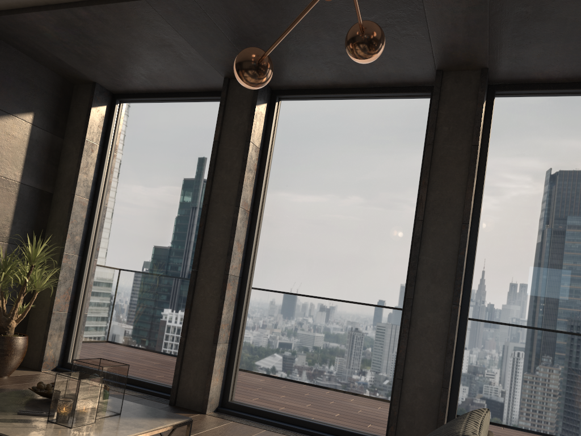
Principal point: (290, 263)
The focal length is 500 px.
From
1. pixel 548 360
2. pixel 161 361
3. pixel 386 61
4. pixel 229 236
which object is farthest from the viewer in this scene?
pixel 161 361

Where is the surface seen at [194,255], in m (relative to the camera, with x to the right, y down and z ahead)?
(-0.86, -0.08, 4.50)

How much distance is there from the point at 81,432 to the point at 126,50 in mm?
3448

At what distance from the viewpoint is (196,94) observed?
5.05 m

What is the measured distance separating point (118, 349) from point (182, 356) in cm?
98

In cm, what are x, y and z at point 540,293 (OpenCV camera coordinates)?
(185, 22, 371)

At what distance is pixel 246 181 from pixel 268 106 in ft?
2.65

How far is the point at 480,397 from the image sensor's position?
12.4 feet

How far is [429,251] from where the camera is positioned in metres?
3.79

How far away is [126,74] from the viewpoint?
16.1ft

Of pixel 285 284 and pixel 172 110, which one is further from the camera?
pixel 172 110

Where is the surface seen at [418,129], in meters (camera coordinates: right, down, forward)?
(1.08, -1.13, 4.22)

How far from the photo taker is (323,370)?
4236 mm

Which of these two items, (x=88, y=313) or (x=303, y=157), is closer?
(x=303, y=157)

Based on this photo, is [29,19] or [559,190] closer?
[559,190]

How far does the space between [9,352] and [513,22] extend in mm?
4683

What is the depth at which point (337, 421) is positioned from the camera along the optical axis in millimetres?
4135

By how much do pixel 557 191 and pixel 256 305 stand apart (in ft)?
8.55

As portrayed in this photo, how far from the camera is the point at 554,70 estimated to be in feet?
12.1

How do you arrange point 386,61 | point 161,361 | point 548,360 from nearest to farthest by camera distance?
1. point 548,360
2. point 386,61
3. point 161,361

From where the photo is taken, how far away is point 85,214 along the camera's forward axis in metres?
5.29

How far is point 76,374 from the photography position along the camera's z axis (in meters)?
2.45

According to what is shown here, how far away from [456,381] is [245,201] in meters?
2.31
